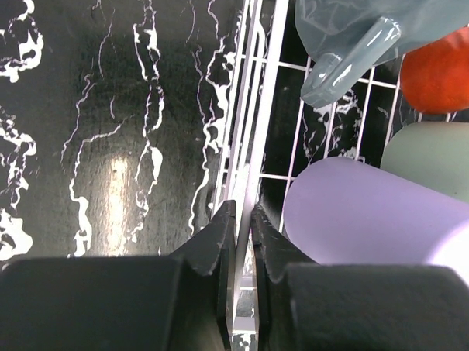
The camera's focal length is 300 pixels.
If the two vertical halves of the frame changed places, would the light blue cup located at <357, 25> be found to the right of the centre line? no
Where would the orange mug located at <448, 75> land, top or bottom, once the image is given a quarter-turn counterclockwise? top
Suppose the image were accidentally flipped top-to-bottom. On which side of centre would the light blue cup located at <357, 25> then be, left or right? right
